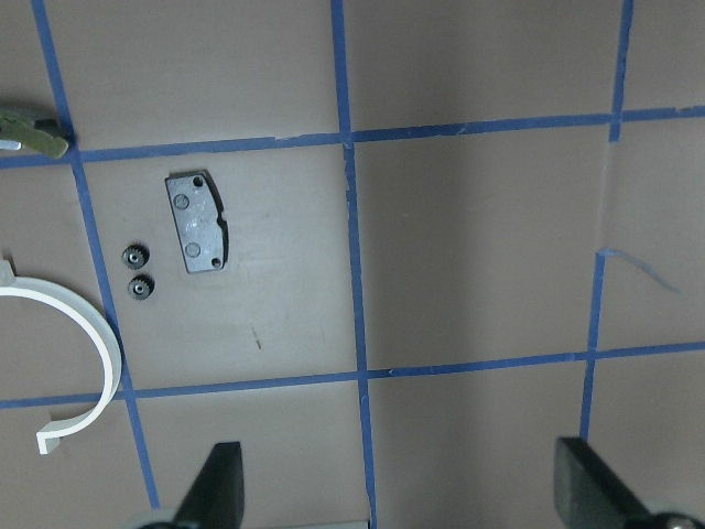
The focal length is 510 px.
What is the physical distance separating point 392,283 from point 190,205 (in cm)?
20.0

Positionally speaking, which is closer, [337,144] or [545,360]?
[337,144]

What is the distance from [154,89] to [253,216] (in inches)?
5.32

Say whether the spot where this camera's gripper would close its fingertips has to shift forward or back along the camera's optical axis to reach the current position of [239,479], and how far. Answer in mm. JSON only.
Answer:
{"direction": "back", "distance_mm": 19}

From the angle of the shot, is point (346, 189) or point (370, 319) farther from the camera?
point (370, 319)

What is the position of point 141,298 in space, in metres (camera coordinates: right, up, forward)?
(-0.200, -0.029, 0.478)

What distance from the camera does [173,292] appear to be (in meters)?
0.48

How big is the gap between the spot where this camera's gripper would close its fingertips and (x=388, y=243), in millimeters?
331

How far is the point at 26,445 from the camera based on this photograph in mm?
519

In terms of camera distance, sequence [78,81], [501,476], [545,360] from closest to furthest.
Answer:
[78,81] → [545,360] → [501,476]

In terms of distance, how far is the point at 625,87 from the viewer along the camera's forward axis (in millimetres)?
452

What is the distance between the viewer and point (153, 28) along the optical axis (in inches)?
16.68

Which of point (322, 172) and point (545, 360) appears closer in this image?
point (322, 172)

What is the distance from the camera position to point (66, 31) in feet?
1.38

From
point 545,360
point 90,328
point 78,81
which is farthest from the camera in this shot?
point 545,360

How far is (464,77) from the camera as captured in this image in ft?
1.46

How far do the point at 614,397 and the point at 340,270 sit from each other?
12.52 inches

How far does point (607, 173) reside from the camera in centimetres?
47.2

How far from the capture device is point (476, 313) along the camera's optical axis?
0.50m

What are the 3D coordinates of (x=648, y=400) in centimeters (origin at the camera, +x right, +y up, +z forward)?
(30.9, -14.1, 53.7)

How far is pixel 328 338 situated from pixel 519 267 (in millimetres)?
198

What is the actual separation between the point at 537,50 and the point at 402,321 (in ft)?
0.89

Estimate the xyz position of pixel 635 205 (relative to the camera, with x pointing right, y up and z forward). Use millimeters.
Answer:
(263, 58, 481)

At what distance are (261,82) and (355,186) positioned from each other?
4.75 inches

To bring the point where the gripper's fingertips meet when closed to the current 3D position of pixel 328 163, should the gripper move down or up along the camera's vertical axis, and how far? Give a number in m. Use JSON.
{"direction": "up", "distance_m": 0.150}

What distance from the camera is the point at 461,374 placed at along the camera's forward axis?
1.707ft

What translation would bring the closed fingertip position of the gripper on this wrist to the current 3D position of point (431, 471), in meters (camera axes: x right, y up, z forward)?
(0.069, -0.162, 0.388)
